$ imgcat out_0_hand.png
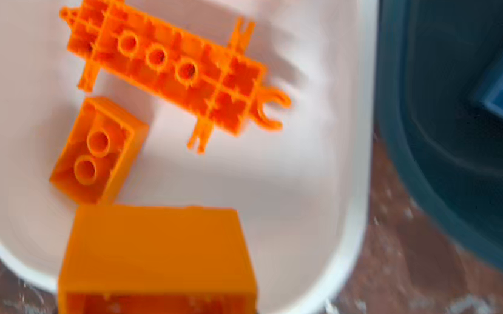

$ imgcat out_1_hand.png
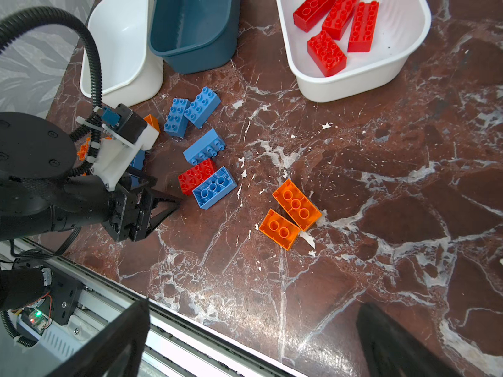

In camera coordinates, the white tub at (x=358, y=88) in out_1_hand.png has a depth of 293 millimeters.
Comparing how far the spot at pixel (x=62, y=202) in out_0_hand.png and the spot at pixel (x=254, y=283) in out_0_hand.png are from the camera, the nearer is the spot at pixel (x=254, y=283) in out_0_hand.png.
